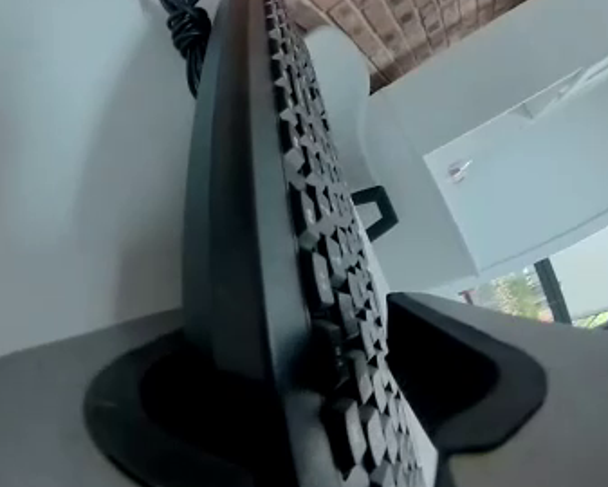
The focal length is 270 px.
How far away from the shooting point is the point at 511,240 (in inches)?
64.13

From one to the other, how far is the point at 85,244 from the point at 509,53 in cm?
88.1

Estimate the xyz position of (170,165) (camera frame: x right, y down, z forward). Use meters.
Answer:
(-0.067, -0.036, 0.124)

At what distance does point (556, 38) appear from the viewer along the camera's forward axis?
404mm

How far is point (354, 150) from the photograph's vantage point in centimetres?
67.7

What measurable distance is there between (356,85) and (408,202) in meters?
0.360

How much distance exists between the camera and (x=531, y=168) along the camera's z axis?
1405 millimetres

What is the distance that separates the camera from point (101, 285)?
90 millimetres

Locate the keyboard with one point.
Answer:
[280,193]

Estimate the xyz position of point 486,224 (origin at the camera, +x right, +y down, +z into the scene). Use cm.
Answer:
(124.8, -7.3, 167.5)

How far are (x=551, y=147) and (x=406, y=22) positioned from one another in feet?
5.099

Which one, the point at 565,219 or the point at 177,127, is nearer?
the point at 177,127

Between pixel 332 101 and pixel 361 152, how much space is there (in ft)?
0.558

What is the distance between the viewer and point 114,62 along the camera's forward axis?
0.346ft

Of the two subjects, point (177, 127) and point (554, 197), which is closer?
point (177, 127)

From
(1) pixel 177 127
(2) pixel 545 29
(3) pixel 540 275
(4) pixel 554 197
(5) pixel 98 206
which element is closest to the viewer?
(5) pixel 98 206

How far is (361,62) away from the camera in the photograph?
1.656 ft

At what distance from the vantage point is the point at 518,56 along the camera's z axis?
47.6cm
